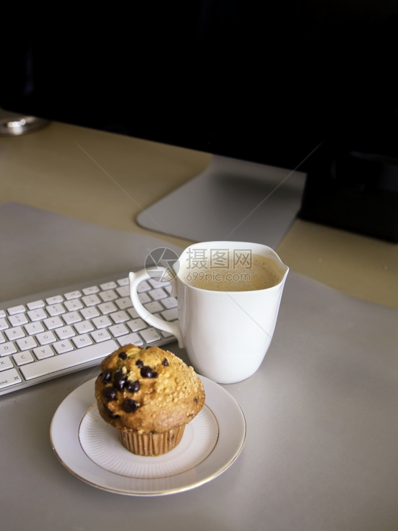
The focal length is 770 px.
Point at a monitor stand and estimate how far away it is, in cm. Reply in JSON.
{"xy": [230, 203], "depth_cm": 97.6}
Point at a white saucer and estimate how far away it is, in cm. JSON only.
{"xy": [141, 472], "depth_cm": 55.5}
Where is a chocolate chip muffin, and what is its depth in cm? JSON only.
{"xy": [148, 397], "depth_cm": 56.1}
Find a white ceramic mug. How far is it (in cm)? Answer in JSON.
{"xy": [218, 313], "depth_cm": 61.6}
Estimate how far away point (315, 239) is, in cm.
93.4
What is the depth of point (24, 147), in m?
1.183
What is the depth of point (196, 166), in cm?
112.6
